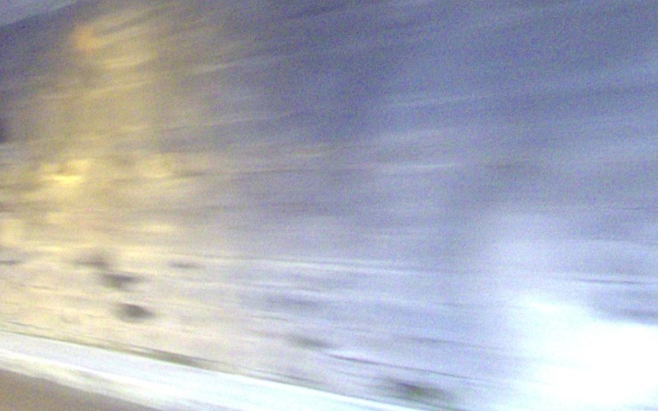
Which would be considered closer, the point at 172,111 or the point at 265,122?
the point at 265,122

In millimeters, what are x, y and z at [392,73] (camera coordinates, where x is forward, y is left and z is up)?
(5454, -429, 861)

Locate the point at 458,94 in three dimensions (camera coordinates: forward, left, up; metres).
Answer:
(5.05, -0.80, 0.67)

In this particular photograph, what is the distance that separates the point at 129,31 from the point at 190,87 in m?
1.05

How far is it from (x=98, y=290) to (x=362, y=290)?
324cm

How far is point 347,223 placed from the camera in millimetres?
5629

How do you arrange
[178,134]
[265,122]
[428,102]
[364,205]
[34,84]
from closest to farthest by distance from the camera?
[428,102], [364,205], [265,122], [178,134], [34,84]

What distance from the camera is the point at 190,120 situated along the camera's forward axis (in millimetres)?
6832

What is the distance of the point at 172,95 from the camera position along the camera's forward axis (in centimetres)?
705

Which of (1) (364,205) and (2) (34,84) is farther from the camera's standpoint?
(2) (34,84)

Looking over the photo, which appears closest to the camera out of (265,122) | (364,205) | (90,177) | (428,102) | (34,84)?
(428,102)

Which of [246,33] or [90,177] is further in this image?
[90,177]

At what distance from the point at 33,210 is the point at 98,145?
127cm

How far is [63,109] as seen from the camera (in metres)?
8.19

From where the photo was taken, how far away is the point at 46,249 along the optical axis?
8326mm

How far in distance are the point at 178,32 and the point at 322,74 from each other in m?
1.74

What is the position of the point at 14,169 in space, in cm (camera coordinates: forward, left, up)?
(882, 343, 38)

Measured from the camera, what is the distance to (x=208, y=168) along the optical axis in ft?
21.8

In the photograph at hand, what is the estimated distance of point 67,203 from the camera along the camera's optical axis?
808 cm

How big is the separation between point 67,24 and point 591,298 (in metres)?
5.99

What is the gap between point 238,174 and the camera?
6393 mm

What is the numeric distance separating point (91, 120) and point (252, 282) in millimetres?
2722

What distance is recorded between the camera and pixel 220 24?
660 cm
